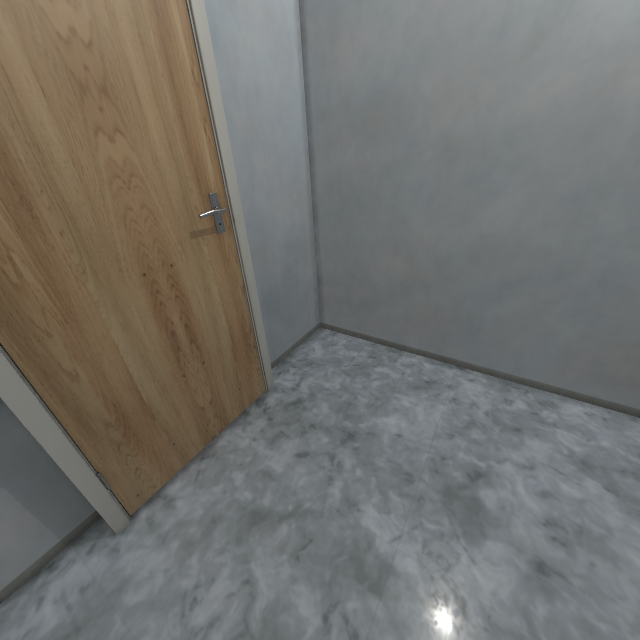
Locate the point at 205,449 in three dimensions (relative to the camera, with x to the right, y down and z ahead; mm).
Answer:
(-546, 618, 1343)

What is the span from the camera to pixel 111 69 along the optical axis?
74.9 cm

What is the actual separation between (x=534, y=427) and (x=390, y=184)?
140.0 cm

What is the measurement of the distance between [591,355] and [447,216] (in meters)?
0.957

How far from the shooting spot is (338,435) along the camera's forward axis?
136.8 centimetres

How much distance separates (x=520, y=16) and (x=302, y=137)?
0.999 meters

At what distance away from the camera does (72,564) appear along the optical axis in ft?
3.205

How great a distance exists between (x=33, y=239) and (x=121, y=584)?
1090 millimetres

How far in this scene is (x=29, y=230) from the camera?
68.9 centimetres

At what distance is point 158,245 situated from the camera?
37.53 inches

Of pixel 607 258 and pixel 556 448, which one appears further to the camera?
pixel 556 448

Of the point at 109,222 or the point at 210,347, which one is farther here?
the point at 210,347

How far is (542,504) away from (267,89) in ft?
6.833

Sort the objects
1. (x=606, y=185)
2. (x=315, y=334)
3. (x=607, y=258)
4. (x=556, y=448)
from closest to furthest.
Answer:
(x=606, y=185) → (x=607, y=258) → (x=556, y=448) → (x=315, y=334)

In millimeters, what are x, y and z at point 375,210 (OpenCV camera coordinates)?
(314, -620, 1596)

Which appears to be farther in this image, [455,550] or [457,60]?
[457,60]

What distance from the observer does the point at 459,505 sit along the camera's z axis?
3.505ft

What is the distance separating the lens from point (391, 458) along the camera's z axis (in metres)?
1.249

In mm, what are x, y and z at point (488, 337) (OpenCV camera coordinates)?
(941, 98, 1573)

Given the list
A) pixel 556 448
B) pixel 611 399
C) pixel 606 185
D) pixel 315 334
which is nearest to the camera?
pixel 606 185

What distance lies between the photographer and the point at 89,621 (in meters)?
0.850

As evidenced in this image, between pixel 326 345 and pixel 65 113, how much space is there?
5.411 ft

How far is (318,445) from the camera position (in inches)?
52.23
